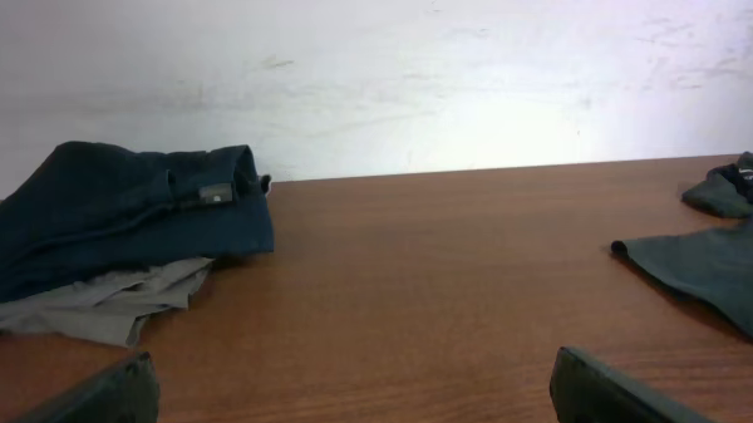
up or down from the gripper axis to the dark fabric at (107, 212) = down
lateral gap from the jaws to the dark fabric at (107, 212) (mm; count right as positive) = -225
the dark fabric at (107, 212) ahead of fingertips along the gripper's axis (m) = 0.260
